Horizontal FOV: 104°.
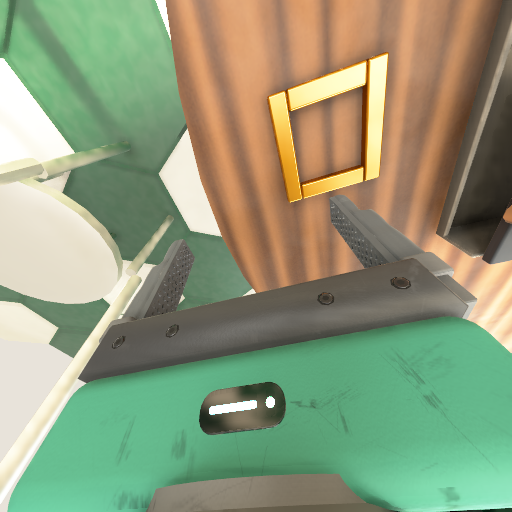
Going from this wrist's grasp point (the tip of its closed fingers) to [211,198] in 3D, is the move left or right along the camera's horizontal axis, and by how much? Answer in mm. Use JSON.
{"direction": "left", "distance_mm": 48}

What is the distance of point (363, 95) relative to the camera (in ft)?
0.52

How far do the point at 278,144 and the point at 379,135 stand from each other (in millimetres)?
87

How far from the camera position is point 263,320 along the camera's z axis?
0.06 m

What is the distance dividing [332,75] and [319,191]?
0.09 meters

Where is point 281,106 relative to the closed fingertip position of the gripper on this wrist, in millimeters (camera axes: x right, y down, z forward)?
(20, -98, 5)

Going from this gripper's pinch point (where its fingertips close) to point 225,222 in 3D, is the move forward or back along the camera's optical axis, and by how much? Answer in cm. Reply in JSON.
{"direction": "forward", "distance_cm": 7.6}

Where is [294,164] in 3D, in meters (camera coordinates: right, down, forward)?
(0.035, -0.084, 0.182)

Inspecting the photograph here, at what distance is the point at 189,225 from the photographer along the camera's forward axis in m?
1.04

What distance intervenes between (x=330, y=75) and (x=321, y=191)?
0.284 feet

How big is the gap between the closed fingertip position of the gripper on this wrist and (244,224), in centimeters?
7.7

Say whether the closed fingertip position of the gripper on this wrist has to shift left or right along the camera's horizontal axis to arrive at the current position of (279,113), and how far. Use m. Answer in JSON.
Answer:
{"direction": "right", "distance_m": 0.019}

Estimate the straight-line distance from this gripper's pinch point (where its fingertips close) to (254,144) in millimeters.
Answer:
85

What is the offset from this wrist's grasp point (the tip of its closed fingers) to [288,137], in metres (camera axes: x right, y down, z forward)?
(0.028, -0.082, 0.018)

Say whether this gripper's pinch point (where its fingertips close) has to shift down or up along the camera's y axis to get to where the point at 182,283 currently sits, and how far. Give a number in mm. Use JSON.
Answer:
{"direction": "down", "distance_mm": 38}

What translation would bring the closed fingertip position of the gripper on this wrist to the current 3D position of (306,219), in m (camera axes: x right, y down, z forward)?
(0.057, -0.022, 0.073)

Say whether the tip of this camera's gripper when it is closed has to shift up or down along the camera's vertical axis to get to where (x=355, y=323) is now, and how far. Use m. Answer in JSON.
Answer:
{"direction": "down", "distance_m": 0.037}

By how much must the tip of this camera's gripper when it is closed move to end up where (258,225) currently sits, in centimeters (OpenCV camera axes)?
(0.3, -1.5, 7.5)

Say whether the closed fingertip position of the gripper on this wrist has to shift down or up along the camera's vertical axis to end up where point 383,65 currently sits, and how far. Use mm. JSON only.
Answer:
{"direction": "up", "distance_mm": 119}

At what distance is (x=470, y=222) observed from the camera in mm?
231
